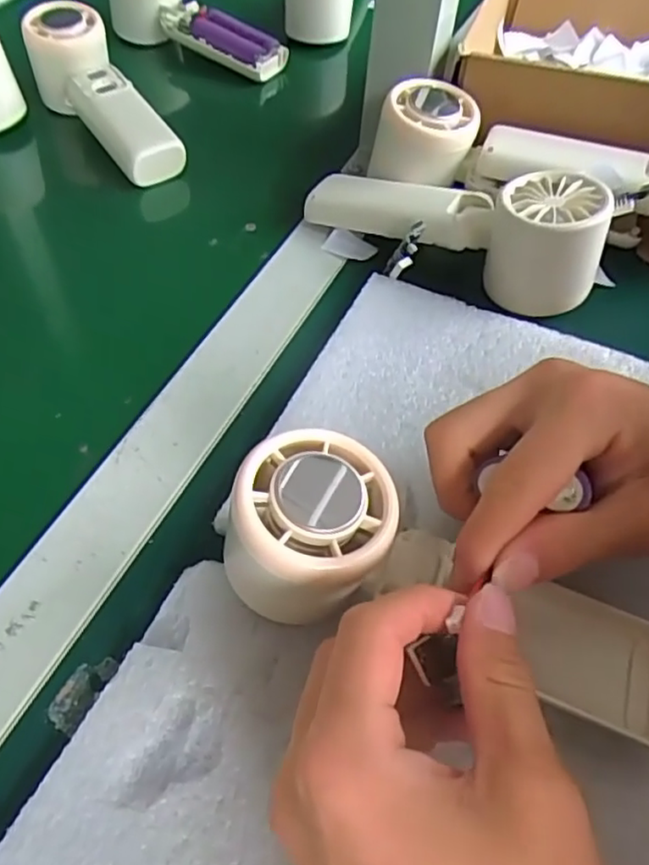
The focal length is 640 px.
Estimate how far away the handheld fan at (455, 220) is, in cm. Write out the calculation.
Opposite edges: (302, 216), (614, 216)
Actual span ≈ 16.9 cm
Apparent span = 614 - 302 = 312 px
Depth = focal length · actual span / apparent span = 640 · 16.9 / 312 = 34.7 cm
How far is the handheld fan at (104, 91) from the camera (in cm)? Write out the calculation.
Opposite edges: (37, 4), (154, 185)
Actual span ≈ 15.4 cm
Apparent span = √((154 - 37)² + (185 - 4)²) = 216 px
Depth = focal length · actual span / apparent span = 640 · 15.4 / 216 = 45.6 cm
